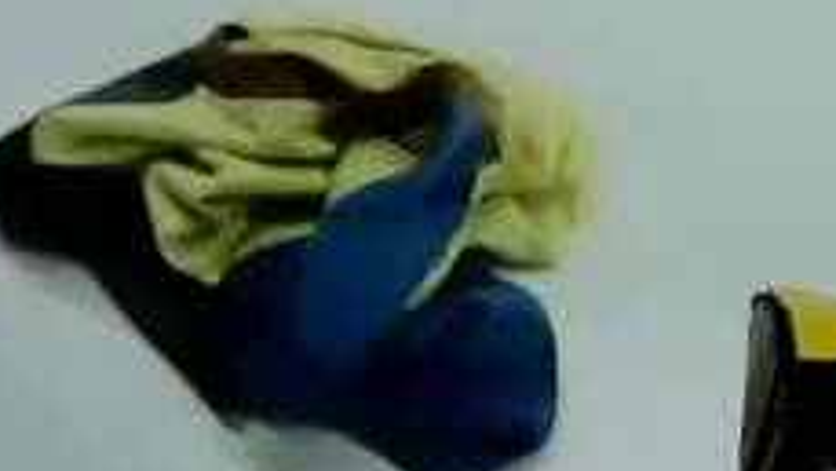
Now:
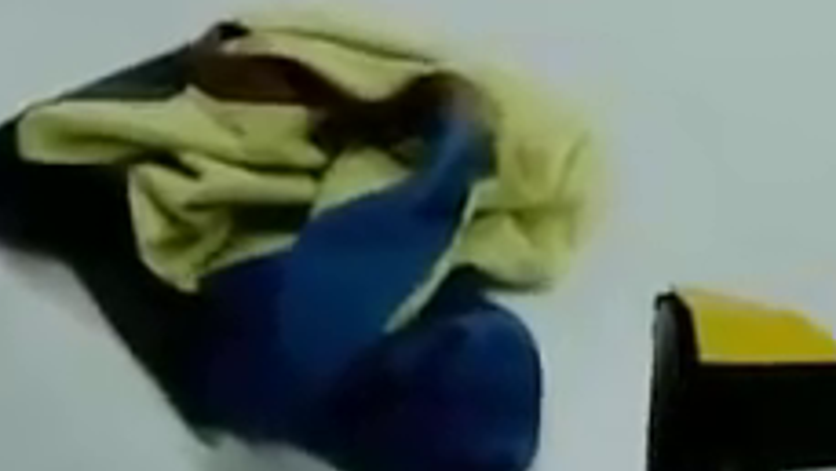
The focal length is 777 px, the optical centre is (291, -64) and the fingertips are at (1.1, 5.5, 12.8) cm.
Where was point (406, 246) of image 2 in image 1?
[419, 230]
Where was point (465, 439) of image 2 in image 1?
[486, 410]
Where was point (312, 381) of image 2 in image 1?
[335, 363]
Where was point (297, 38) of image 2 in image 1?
[301, 36]
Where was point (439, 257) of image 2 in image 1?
[451, 239]
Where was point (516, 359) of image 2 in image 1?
[531, 333]
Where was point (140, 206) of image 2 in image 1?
[157, 203]
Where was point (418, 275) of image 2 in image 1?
[432, 257]
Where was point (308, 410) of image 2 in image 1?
[333, 391]
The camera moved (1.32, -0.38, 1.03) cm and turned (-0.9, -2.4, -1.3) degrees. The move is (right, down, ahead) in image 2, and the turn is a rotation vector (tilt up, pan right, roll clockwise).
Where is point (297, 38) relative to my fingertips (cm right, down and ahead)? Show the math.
Match in image 1: (301, 36)
Lens distortion: small
Corrected for the turn = (301, 36) rotated by (0.9, 2.4, 1.3) degrees = (331, 24)
Shift in x = 331 − 297 = 34 px
Pixels from centre = 331 − 291 = 40 px
Depth = (focal length × move right − pixels from centre × move ahead) / shift = (777 × 1.32 − 40 × 1.03) / 34 = (1025.64 − 41.2) / 34 = 984.44 / 34 = 29.0 cm
Right of the camera = (x − centre x) × depth / focal length = (297 − 291) × 29.0 / 777 = 0.2 cm
Down from the camera = (y − centre y) × depth / focal length = (38 − (-64)) × 29.0 / 777 = 3.8 cm
From the fingertips = (right, down, depth) − fingertips = (0.2, 3.8, 29.0) − (1.1, 5.5, 12.8) = (-0.9, -1.7, 16.2) cm
Would the fingertips close on that exact spot? no
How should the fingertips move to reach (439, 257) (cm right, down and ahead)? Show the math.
Match in image 1: (451, 239)
Lens distortion: large, but it has little effect on this depth
Corrected for the turn = (451, 239) rotated by (0.9, 2.4, 1.3) degrees = (477, 232)
Shift in x = 477 − 439 = 38 px
Pixels from centre = 477 − 291 = 186 px
Depth = (focal length × move right − pixels from centre × move ahead) / shift = (777 × 1.32 − 186 × 1.03) / 38 = (1025.64 − 191.58) / 38 = 834.06 / 38 = 21.9 cm
Right of the camera ≈ 4.6 cm
Down from the camera ≈ 9.7 cm
From the fingertips = (right, down, depth) − fingertips = (4.6, 9.7, 21.9) − (1.1, 5.5, 12.8) = (3.5, 4.2, 9.1) cm
Would the fingertips close on that exact spot? no
